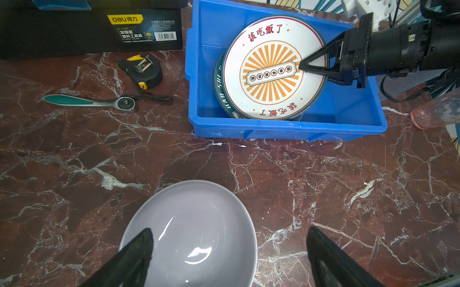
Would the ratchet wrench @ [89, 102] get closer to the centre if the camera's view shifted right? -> No
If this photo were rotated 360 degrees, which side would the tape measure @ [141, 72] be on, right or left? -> Left
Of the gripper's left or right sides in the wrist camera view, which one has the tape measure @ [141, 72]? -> Left
